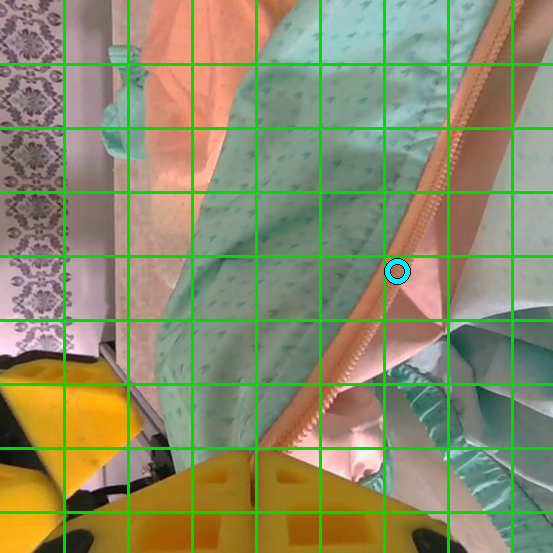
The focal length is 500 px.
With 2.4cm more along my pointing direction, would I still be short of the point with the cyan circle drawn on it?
yes
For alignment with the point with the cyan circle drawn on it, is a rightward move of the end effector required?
yes
